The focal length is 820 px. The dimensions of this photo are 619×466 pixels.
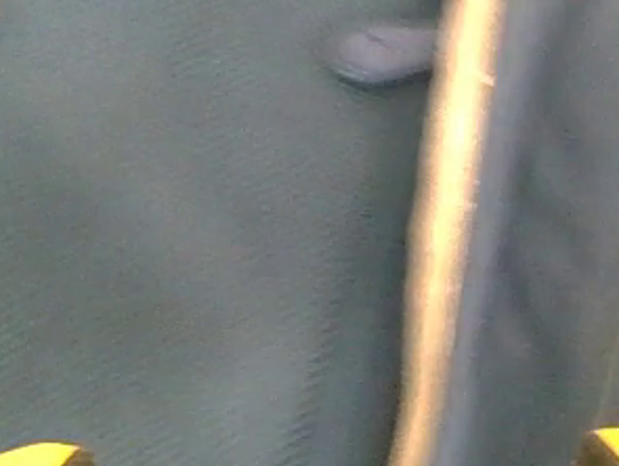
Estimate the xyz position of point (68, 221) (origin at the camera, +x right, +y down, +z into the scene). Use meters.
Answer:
(-0.056, -0.003, 0.191)

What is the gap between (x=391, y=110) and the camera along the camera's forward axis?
22.4cm

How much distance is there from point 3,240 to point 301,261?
70 millimetres

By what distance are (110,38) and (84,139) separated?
0.028 m

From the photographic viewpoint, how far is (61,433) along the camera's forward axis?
0.181 meters

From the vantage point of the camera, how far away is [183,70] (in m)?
0.208

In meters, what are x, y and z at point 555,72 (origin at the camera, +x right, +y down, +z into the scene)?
(0.067, -0.044, 0.219)

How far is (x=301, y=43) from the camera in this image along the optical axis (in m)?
0.220

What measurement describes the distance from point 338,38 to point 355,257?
0.061 metres

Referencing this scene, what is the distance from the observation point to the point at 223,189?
204 millimetres

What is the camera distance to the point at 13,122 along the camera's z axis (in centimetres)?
19.2

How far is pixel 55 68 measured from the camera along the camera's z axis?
0.649 ft

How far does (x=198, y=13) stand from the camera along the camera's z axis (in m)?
0.213

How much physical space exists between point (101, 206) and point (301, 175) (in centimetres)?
5.1

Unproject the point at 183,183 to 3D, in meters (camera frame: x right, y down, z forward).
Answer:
(-0.031, -0.012, 0.201)

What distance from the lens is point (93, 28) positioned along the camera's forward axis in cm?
20.3

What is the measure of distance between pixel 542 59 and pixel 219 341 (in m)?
0.115

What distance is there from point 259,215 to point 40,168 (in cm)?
5.3
